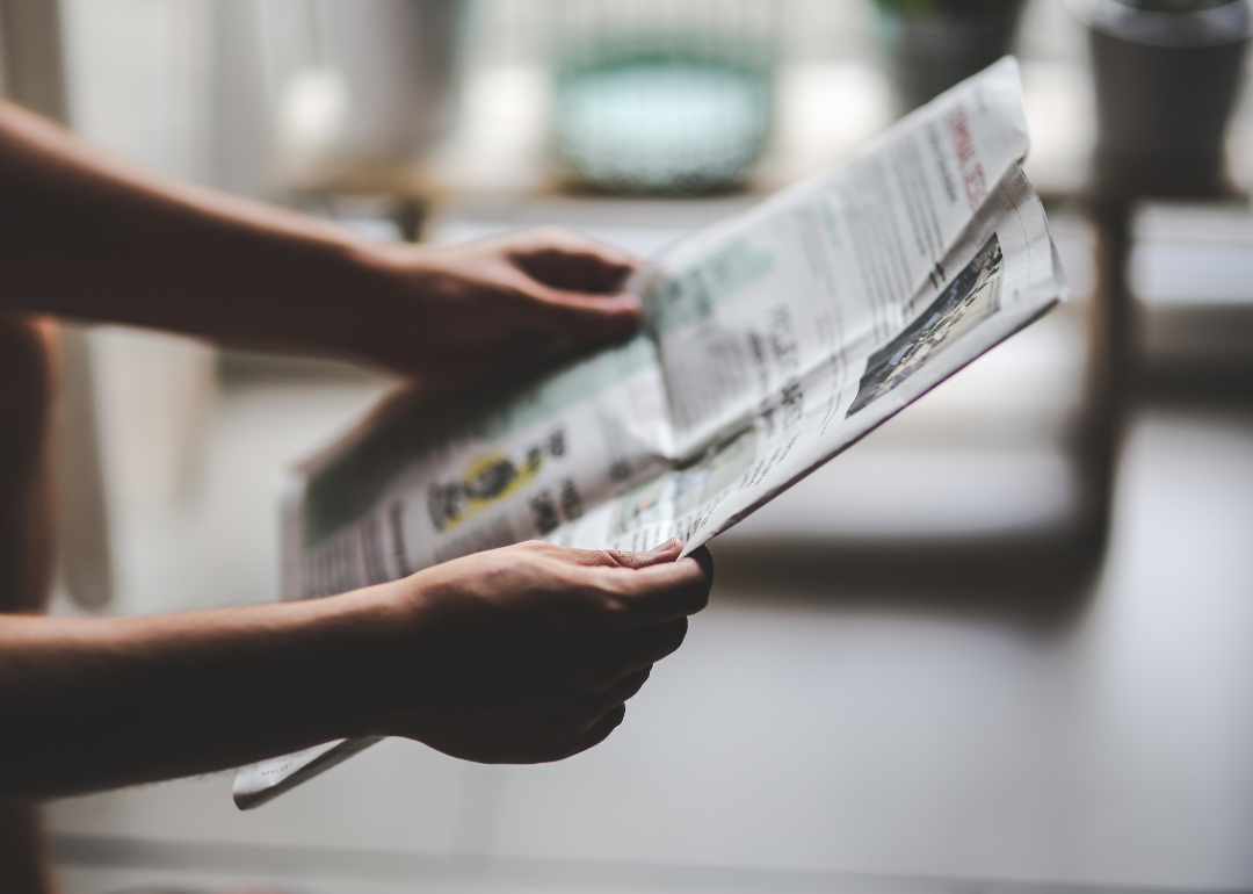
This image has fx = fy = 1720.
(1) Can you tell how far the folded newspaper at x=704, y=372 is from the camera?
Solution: Around 66 centimeters
